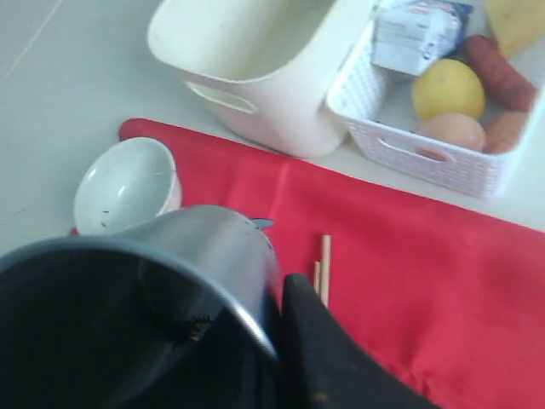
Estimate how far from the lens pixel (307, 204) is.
approximately 40.4 centimeters
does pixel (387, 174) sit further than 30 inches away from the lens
no
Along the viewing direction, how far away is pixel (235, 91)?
approximately 32.5 centimeters
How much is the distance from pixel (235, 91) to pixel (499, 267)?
approximately 24.0 centimeters
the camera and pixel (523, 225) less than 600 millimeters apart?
yes
